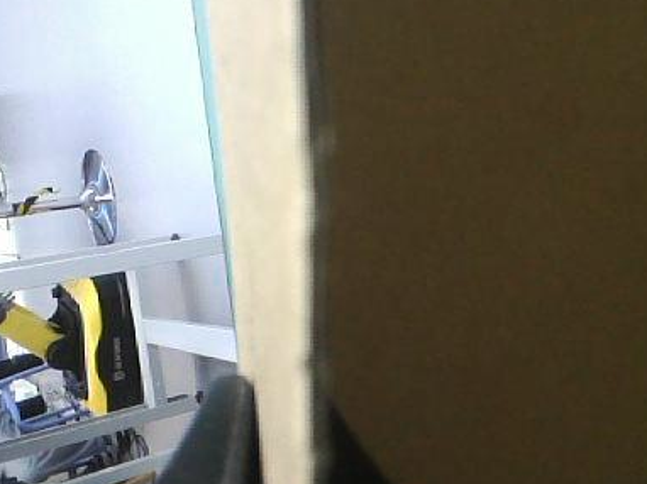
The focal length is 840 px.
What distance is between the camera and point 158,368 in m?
2.488

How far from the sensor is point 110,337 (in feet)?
11.137

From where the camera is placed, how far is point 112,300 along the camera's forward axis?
341.1 centimetres

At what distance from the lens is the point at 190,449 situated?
9.4 centimetres

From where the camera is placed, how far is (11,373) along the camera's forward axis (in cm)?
362.0

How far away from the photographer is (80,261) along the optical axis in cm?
182.0

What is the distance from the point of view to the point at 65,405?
3521 millimetres
